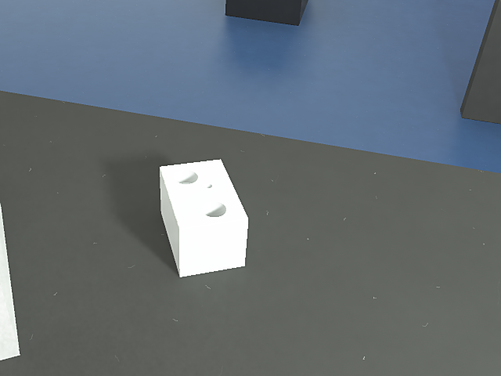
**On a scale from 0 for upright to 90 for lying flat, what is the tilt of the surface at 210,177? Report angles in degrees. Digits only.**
90

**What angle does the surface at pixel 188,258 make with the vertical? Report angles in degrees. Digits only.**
0

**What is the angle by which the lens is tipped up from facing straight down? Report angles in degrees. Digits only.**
53

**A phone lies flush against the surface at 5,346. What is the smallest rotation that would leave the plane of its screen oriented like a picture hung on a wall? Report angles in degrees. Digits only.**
0

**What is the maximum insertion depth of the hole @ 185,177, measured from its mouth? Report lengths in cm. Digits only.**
1.4

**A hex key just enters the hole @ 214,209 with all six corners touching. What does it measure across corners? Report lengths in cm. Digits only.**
2.1

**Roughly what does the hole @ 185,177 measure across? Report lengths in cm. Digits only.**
2.2

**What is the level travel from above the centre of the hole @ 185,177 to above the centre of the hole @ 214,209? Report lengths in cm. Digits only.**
5.1

